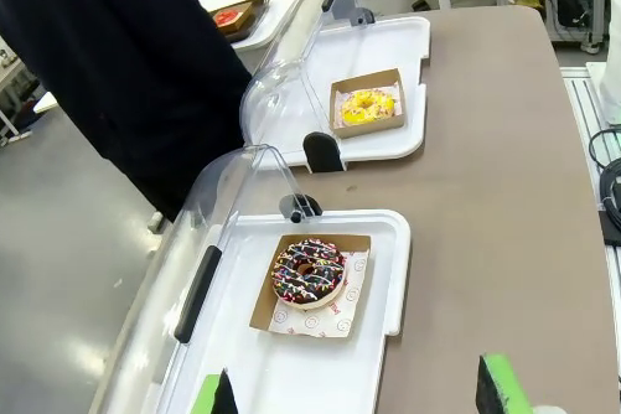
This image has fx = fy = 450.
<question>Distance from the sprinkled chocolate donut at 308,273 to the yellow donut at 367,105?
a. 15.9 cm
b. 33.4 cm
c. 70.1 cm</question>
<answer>b</answer>
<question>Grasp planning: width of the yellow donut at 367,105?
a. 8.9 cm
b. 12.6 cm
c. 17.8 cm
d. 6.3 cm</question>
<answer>a</answer>
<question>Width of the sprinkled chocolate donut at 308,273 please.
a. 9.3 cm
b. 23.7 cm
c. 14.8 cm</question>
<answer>a</answer>
